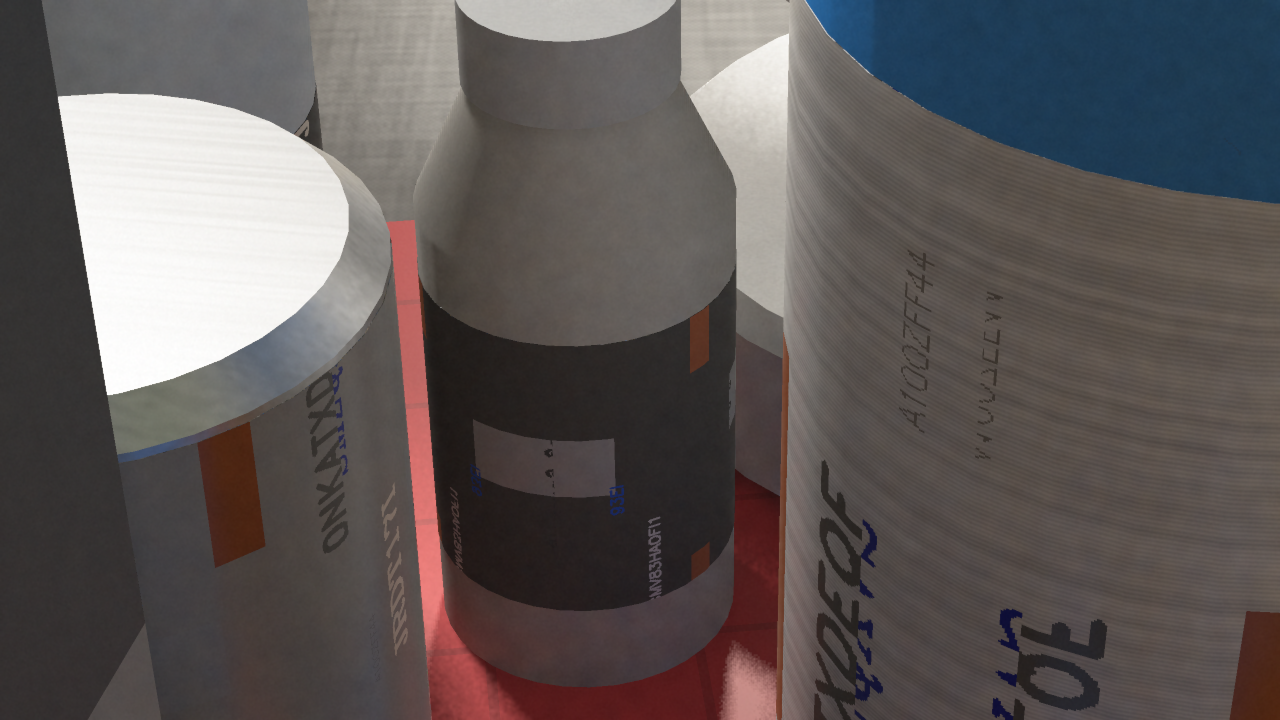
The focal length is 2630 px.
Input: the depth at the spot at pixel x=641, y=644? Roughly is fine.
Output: 39 centimeters.
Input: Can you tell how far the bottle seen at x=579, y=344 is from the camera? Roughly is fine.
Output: 35 centimeters.
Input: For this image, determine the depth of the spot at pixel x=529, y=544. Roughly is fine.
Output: 38 centimeters.
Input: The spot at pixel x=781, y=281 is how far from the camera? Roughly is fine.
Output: 41 centimeters.
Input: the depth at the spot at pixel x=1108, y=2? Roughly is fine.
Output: 20 centimeters.
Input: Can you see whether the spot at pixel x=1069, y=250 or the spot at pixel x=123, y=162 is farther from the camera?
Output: The spot at pixel x=123, y=162.
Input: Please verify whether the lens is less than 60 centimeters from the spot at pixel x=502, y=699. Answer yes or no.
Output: Yes.
